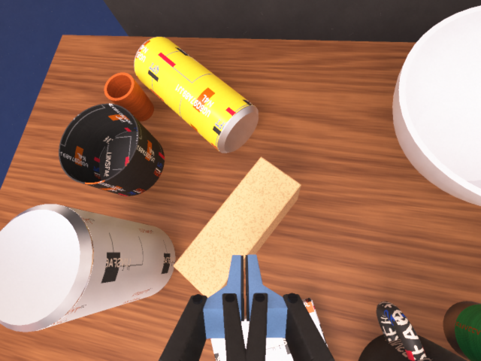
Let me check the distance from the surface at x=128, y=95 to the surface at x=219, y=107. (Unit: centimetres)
~9.6 centimetres
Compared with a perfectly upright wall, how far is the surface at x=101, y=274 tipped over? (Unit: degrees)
~0°
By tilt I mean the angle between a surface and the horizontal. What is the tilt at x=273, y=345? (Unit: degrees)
~0°
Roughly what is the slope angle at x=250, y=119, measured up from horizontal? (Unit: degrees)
~90°
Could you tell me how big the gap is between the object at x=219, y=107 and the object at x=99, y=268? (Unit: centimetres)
~9.2 centimetres
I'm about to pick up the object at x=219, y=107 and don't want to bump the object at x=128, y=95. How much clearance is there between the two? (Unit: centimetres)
~0.5 centimetres
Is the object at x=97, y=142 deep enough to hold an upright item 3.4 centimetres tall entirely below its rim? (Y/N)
Y
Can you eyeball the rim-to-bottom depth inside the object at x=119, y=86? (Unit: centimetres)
~4.3 centimetres
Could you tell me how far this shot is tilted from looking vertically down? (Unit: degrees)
~18°
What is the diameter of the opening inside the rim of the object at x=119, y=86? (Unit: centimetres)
~2.6 centimetres
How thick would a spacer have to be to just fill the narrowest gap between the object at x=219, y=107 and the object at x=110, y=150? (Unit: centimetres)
~3.2 centimetres
